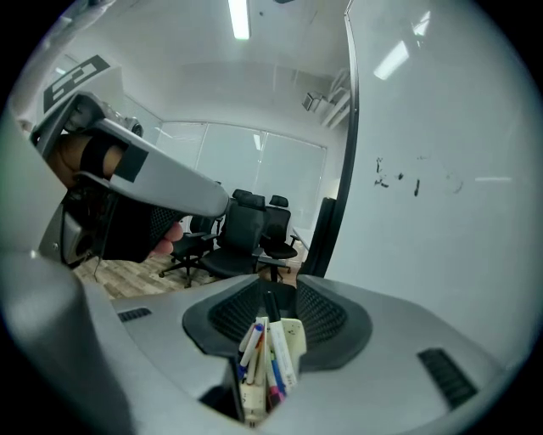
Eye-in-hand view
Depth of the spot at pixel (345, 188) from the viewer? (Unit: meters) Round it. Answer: 0.14 meters.
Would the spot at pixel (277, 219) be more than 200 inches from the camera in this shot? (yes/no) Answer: No.
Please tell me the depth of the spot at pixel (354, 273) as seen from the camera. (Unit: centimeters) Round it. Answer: 10 centimeters.
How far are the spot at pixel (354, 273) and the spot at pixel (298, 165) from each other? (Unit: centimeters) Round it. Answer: 227 centimeters.
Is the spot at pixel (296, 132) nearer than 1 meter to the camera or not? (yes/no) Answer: No.
